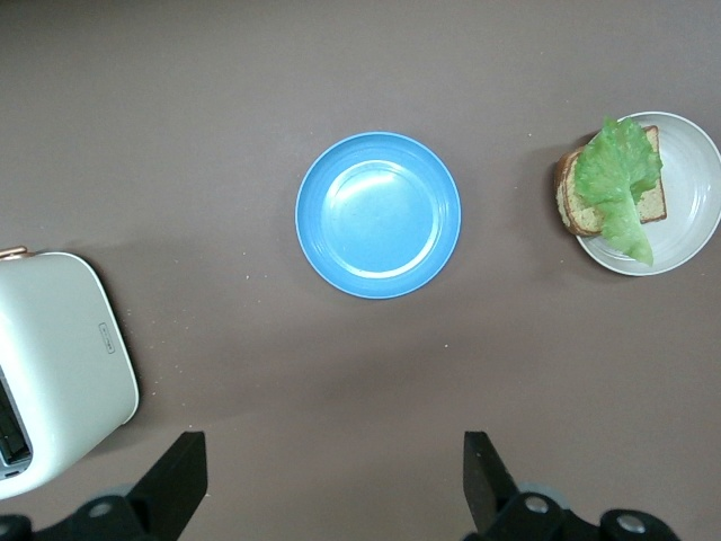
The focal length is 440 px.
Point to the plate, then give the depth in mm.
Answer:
(697,231), 539 mm

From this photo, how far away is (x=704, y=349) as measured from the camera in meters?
0.578

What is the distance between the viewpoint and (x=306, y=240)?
1.733ft

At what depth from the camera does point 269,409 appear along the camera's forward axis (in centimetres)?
57.2

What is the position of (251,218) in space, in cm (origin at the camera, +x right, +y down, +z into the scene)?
(-13.9, -7.1, 54.2)

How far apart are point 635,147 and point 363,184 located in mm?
315

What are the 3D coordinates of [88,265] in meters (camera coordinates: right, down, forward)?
(-0.335, -0.012, 0.526)

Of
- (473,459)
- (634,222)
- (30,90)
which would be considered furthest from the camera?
(30,90)

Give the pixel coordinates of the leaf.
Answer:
[622,182]

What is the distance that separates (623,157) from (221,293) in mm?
500

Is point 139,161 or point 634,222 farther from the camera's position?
point 139,161

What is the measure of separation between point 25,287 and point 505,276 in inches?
20.78

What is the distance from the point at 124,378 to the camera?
52.4cm

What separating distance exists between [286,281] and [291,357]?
0.100 meters

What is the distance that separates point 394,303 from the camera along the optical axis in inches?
22.04

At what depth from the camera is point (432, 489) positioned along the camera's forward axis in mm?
592

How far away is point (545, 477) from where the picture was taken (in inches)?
23.40

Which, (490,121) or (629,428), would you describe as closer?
(490,121)

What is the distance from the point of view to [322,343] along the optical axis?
0.564 meters
